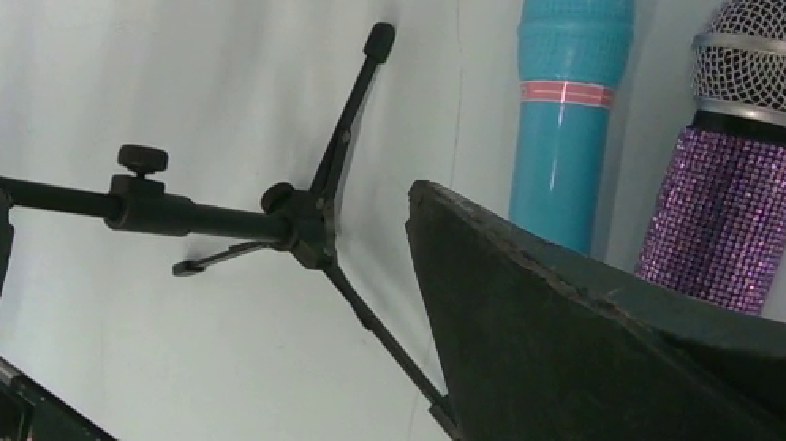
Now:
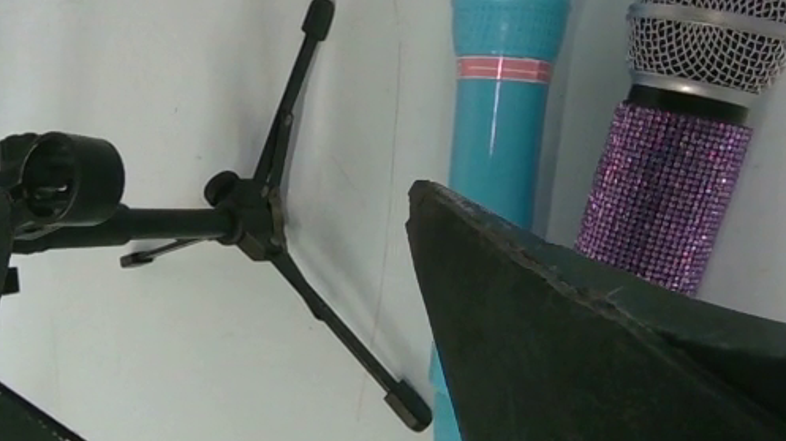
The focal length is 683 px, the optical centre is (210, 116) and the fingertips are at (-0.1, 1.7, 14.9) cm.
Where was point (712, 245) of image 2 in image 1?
[776, 267]
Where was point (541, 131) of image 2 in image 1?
[603, 153]
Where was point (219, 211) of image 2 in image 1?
[274, 217]
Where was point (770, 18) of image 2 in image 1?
out of view
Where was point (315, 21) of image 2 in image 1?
[376, 44]
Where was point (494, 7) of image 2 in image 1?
[560, 34]
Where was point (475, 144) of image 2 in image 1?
[537, 164]
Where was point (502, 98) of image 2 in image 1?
[565, 121]
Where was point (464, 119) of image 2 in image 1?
[527, 140]
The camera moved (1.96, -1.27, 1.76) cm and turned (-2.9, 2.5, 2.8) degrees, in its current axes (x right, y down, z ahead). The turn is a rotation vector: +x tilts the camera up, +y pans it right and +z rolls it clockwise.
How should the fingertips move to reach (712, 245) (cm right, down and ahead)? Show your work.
Match in image 1: (776, 267)
Lens distortion: small
Corrected for the turn = (776, 267) rotated by (2.9, -2.5, -2.8) degrees = (728, 201)
Shift in y = 201 − 245 = -44 px
Pixels from centre = 201 − 116 = 85 px
Depth = (focal length × move down − pixels from centre × move ahead) ÷ shift = (683 × (-1.27) − 85 × 1.76) ÷ (-44) = (-867.41 − 149.6) ÷ (-44) = -1017.01 ÷ (-44) = 23.1 cm
Right of the camera ≈ 17.2 cm
Down from the camera ≈ 4.4 cm
Offset = (right, down, depth) − fingertips = (17.2, 4.4, 23.1) − (-0.1, 1.7, 14.9) = (17.3, 2.7, 8.2) cm
Would the fingertips close on that exact spot? no
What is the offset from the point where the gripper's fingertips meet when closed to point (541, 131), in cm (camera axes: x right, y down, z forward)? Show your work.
Match in image 1: (603, 153)
Lens distortion: small
Corrected for the turn = (603, 153) rotated by (2.9, -2.5, -2.8) degrees = (564, 100)
Shift in y = 100 − 131 = -31 px
Pixels from centre = 100 − 116 = -16 px
Depth = (focal length × move down − pixels from centre × move ahead) ÷ shift = (683 × (-1.27) − (-16) × 1.76) ÷ (-31) = (-867.41 − (-28.16)) ÷ (-31) = -839.25 ÷ (-31) = 27.1 cm
Right of the camera = (x − centre x) × depth ÷ focal length = (541 − 210) × 27.1 ÷ 683 = 13.1 cm
Down from the camera = (y − centre y) × depth ÷ focal length = (131 − 116) × 27.1 ÷ 683 = 0.6 cm
Offset = (right, down, depth) − fingertips = (13.1, 0.6, 27.1) − (-0.1, 1.7, 14.9) = (13.2, -1.1, 12.2) cm
Would the fingertips close on that exact spot? no
